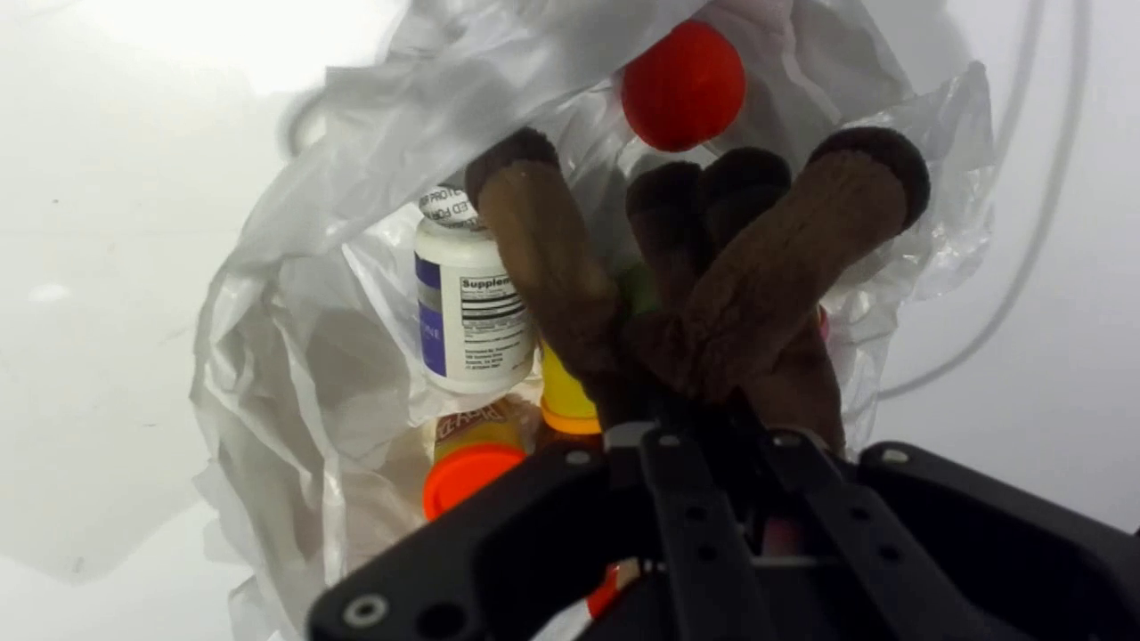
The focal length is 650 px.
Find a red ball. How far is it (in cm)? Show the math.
Pixel: (685, 85)
Edge pixels: (632, 131), (736, 52)
Size in the image = sqrt((736 - 632)^2 + (131 - 52)^2) = 131 px
Real size: about 4.4 cm
Depth = focal length * real size / size in the image = 650 * 4.4 / 131 = 21.8 cm
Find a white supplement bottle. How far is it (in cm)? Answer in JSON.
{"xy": [481, 321], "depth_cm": 24.5}
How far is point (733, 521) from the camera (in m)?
0.097
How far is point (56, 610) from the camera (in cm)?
33.2
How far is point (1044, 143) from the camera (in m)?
0.316
